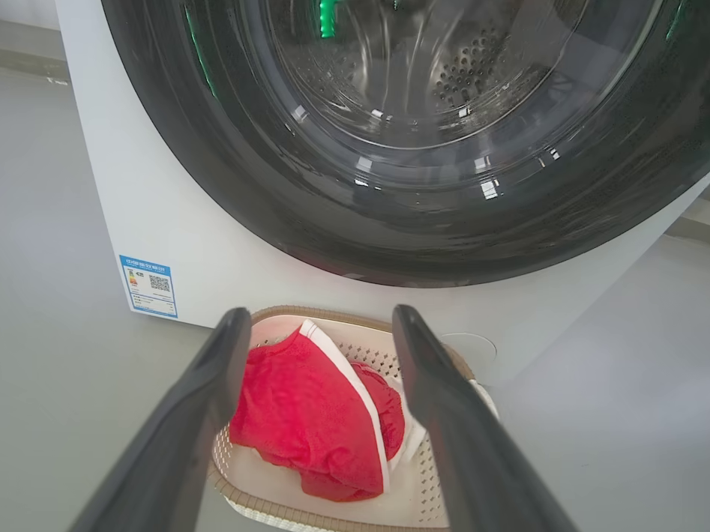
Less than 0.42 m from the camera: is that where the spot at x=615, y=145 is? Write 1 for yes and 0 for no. 1
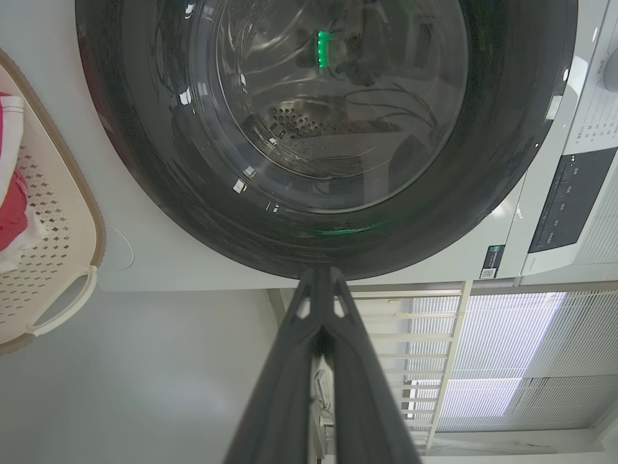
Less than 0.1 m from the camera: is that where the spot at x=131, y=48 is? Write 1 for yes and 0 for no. 0
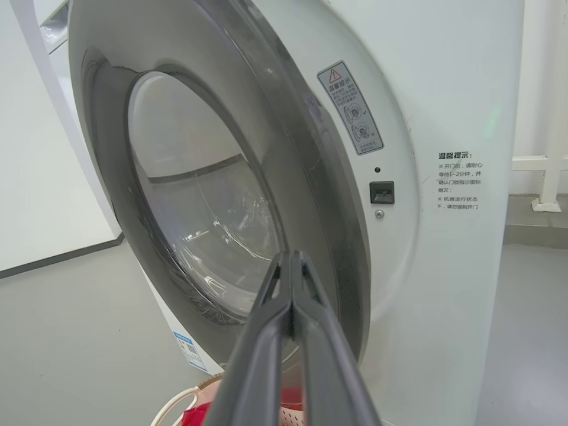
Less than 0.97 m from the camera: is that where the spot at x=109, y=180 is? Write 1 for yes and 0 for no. 1
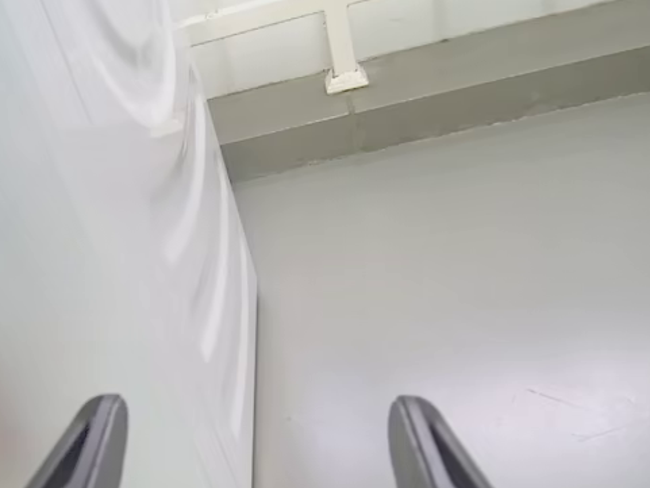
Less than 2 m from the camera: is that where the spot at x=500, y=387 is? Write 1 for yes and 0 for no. 1
